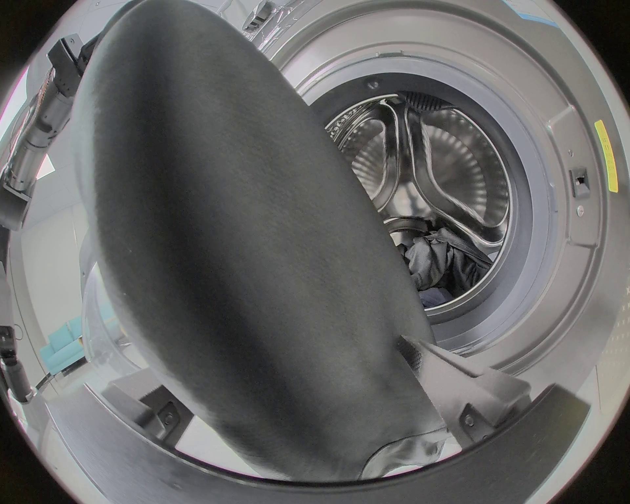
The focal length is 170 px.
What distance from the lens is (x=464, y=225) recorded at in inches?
11.68

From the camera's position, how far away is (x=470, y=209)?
282mm

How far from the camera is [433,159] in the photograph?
30.1 centimetres

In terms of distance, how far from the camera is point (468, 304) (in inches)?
6.28

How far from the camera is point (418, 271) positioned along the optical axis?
0.269 metres

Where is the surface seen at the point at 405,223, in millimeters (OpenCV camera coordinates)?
(221, -67, 393)

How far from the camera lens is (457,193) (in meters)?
0.292

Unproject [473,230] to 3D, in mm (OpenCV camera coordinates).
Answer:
(339, -43, 286)

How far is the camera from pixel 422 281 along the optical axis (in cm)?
24.2

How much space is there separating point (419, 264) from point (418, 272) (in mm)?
18

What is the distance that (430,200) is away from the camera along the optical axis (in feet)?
1.091

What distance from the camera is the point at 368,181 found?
1.341ft

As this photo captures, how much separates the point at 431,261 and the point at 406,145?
268 millimetres

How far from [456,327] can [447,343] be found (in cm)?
2.3

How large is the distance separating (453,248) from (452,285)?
0.217 feet

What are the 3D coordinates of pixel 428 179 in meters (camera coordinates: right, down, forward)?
(0.247, -0.157, 0.318)

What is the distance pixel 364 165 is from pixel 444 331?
15.62 inches
